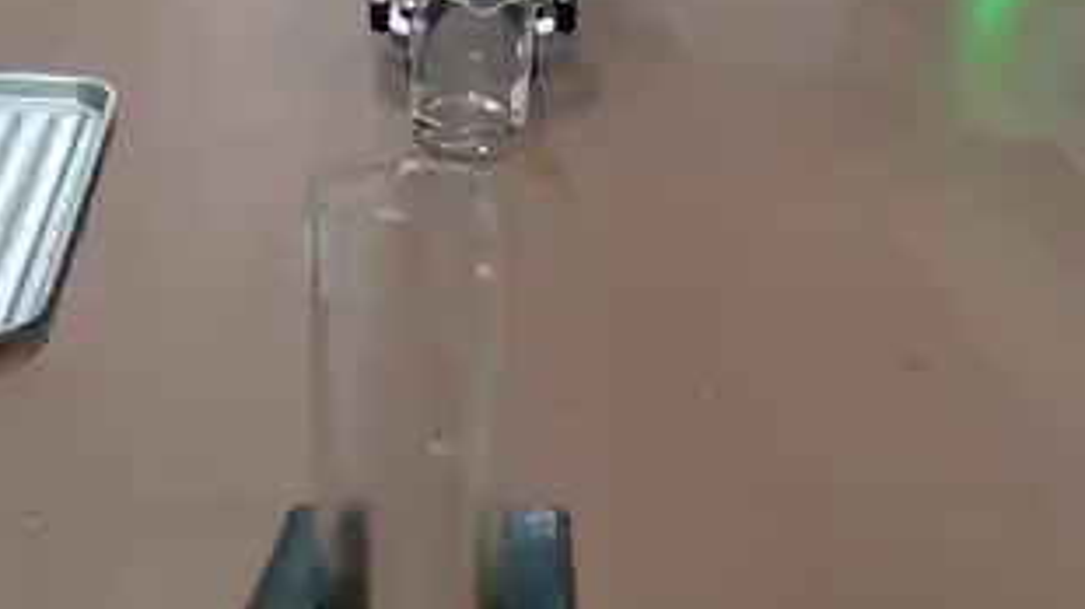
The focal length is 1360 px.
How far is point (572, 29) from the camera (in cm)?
89.6
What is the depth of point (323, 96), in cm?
83.6
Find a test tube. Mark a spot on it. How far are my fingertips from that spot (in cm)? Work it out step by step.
Where the fingertips would meet: at (431, 578), depth ≈ 15.6 cm
Test tube: at (407, 285), depth ≈ 13.3 cm
Forward = object depth - fingertip depth = 13.3 - 15.6 = -2.3 cm
Right of the fingertips ≈ -0.1 cm
Down from the fingertips ≈ -3.6 cm
Total distance = sqrt(forward^2 + right^2 + down^2) = sqrt((-2.3)^2 + (-0.1)^2 + (-3.6)^2) = 4.3 cm
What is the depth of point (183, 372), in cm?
59.5
